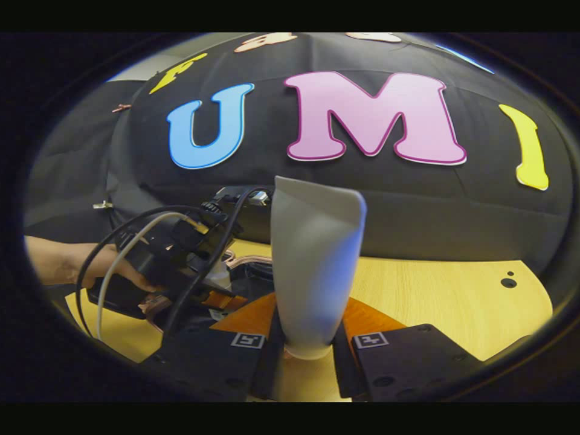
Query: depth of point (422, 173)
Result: 32.1 cm
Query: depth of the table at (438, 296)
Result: 28.5 cm
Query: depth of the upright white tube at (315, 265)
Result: 6.8 cm
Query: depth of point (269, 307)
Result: 11.1 cm
